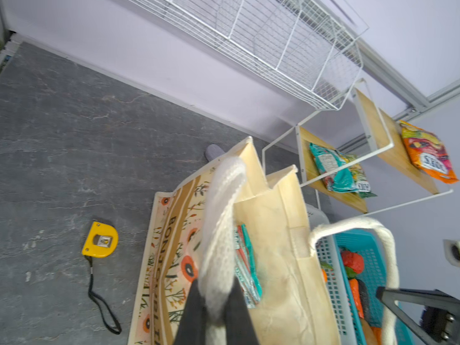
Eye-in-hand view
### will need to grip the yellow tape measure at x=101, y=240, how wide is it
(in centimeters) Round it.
5 centimeters

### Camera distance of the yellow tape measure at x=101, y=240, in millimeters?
396 millimeters

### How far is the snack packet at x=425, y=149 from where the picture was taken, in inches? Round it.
21 inches

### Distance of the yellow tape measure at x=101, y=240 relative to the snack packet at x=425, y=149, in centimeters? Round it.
78 centimeters

